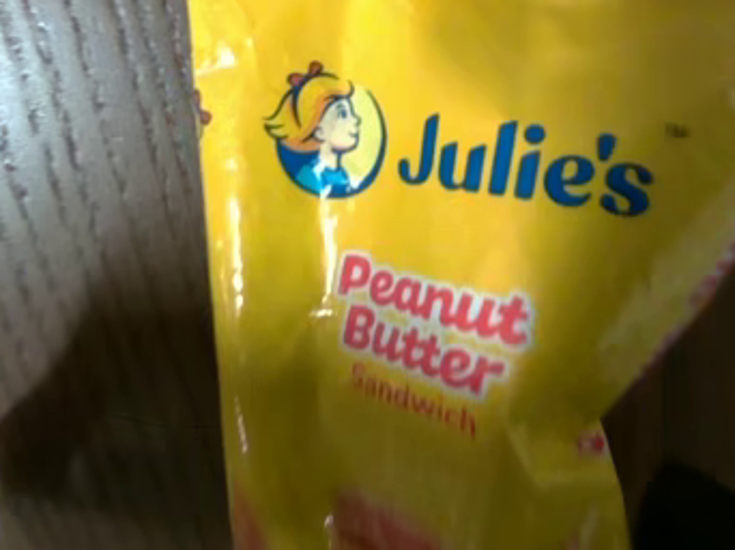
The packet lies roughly 64 mm from the fingertips.
